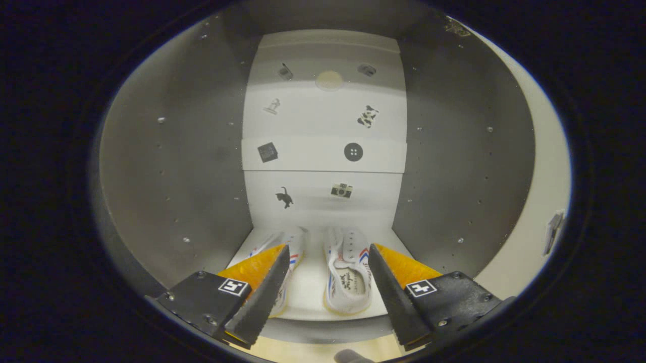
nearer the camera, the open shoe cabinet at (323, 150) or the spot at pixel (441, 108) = The spot at pixel (441, 108)
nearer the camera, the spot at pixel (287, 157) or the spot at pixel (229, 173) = The spot at pixel (229, 173)
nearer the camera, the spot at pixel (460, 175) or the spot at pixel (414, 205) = The spot at pixel (460, 175)
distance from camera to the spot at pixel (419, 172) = 272 millimetres
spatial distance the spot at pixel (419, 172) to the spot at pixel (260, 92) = 367 millimetres
